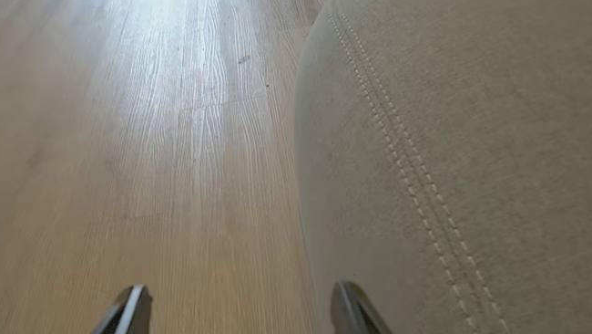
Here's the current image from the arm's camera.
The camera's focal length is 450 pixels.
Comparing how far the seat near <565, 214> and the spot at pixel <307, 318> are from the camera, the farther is the spot at pixel <307, 318>.
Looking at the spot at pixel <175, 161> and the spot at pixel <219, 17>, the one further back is the spot at pixel <219, 17>.
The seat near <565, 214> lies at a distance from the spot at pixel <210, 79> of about 34.1 inches.
